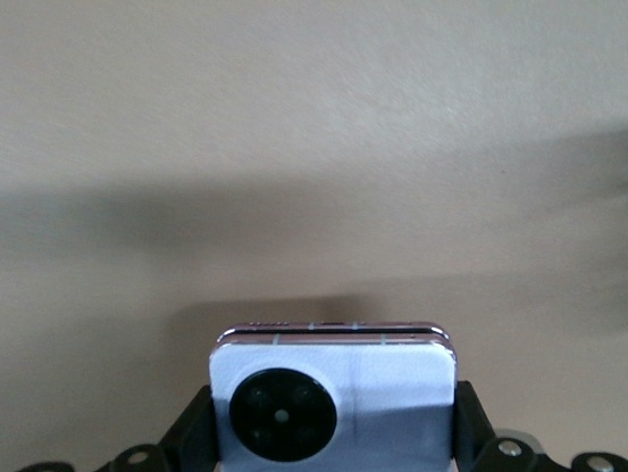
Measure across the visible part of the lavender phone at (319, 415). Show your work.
Real span: about 6.9 cm
Edge pixels: (217, 415), (451, 415)
Span in the image = 451 - 217 = 234 px
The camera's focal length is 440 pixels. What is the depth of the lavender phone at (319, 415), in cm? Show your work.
Distance from the camera = focal length * real span / span in the image = 440 * 6.9 / 234 = 13.0 cm
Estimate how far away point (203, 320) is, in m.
0.189
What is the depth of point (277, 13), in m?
0.172
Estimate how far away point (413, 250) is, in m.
0.197
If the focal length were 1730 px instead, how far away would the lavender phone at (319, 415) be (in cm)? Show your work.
Distance from the camera = focal length * real span / span in the image = 1730 * 6.9 / 234 = 51.0 cm
